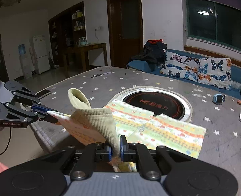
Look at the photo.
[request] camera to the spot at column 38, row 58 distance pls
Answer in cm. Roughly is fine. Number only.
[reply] 365
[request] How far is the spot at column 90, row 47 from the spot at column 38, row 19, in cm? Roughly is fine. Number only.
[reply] 340
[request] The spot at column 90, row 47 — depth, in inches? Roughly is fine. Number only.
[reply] 99
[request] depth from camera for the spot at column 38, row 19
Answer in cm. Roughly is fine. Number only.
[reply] 341
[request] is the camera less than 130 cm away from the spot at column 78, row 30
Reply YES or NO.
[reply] NO
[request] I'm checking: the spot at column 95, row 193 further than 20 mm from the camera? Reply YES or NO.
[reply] YES
